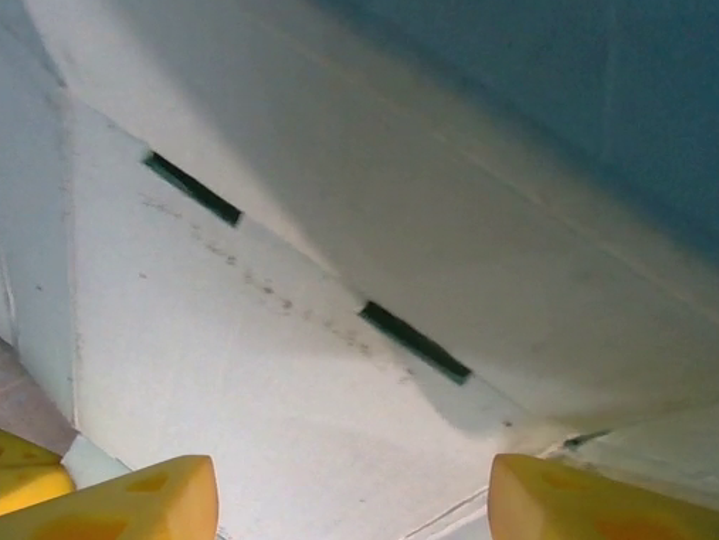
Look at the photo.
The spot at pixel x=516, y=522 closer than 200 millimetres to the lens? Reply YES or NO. YES
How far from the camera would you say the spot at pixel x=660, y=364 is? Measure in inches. 2.8 inches
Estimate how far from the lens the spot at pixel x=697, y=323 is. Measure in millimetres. 67 millimetres
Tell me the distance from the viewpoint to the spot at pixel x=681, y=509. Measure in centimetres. 7.0 centimetres
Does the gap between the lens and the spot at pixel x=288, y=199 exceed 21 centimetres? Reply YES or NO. NO
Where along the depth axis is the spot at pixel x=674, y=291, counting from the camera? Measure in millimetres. 66 millimetres
